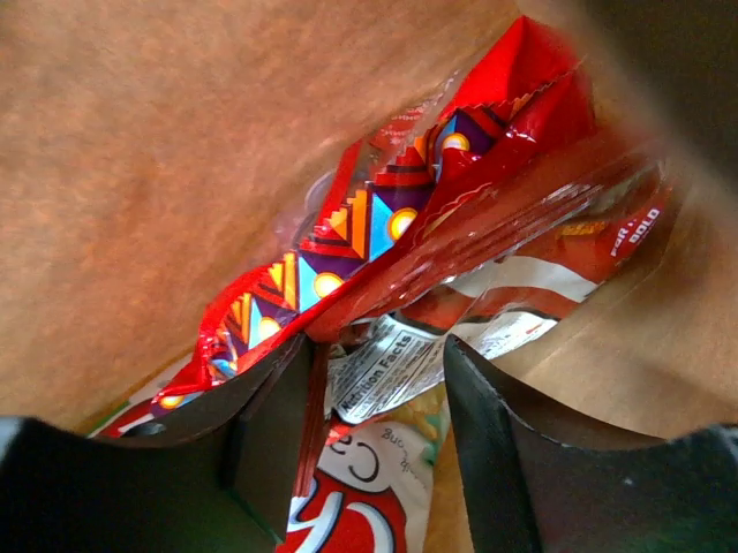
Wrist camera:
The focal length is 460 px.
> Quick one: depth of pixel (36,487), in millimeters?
36 millimeters
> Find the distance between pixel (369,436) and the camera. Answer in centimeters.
19.8 centimeters
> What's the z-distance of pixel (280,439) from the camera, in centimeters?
10.4 centimeters
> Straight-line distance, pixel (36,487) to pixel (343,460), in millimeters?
157 millimeters
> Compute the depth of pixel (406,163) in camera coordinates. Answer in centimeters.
10.5 centimeters
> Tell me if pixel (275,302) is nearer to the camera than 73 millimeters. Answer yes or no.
no
